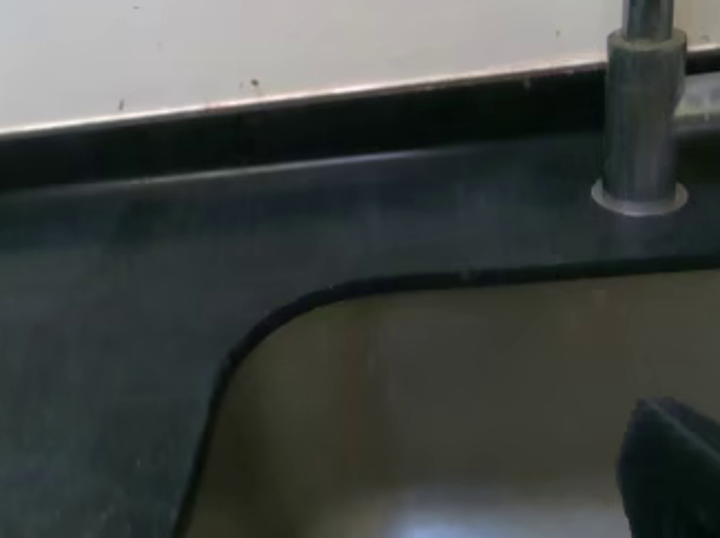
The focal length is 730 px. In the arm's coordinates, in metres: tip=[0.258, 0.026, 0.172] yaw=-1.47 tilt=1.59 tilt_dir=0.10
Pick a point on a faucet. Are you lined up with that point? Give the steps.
Faucet: pixel (667, 105)
Where the gripper would land if lowered vertically: below the picture
Error right in the picture ≈ 0.178 m
Error up in the picture ≈ 0.271 m
Picture right, in the arm's axes = (cos(yaw), sin(yaw)) = (cos(-1.47), sin(-1.47)) = (0.101, -0.995)
Picture up, in the arm's axes = (-sin(yaw), cos(yaw)) = (0.995, 0.101)
Move = error right × picture right + error up × picture up = 0.178 × (0.101, -0.995) + 0.271 × (0.995, 0.101) = (0.288, -0.150) m
New position = tip + move = (0.258, 0.026) + (0.288, -0.150) = (0.546, -0.124) m
Length of the move = √(0.288² + (-0.150)²) = 0.325 m
Lined up (within 0.02 m)? 0.325 ≥ 0.02, so no
